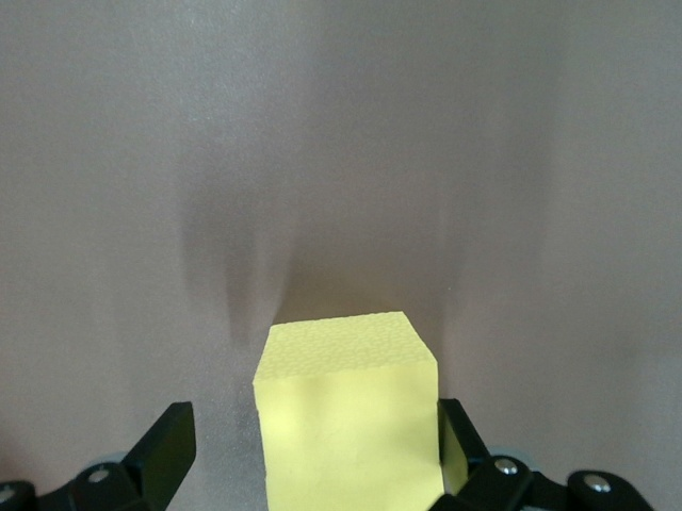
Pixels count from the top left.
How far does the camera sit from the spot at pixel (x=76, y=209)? 17.3 cm
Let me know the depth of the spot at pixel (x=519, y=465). 10.3 cm
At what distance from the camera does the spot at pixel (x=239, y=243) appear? 18.0 cm
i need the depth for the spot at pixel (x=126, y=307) 18.1 cm
